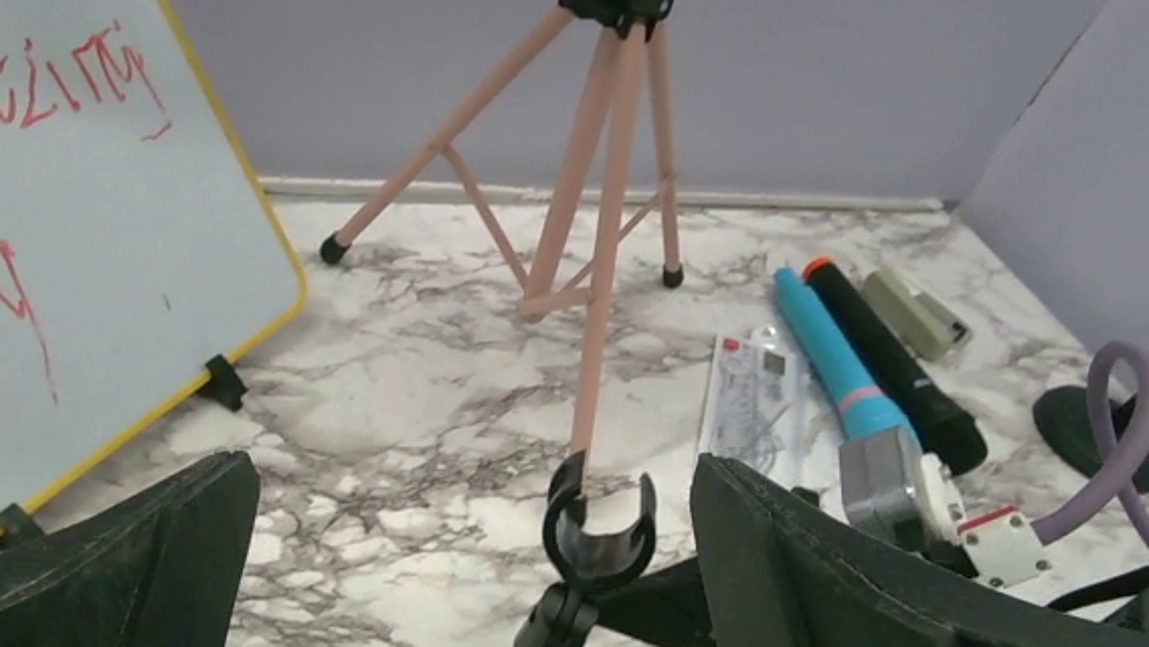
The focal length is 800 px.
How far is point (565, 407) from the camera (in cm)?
60.0
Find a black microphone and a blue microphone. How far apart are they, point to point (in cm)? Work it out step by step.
Black microphone: at (943, 425), depth ≈ 60.9 cm
Blue microphone: at (862, 407), depth ≈ 61.7 cm
Offset in the image plane ≈ 6.1 cm
Depth offset = 61.7 − 60.9 = 0.8 cm
Total distance = √(offset in the image plane² + depth offset²) = √(6.1² + 0.8²) = 6.2 cm
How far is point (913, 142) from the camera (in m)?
0.890
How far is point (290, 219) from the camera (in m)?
0.686
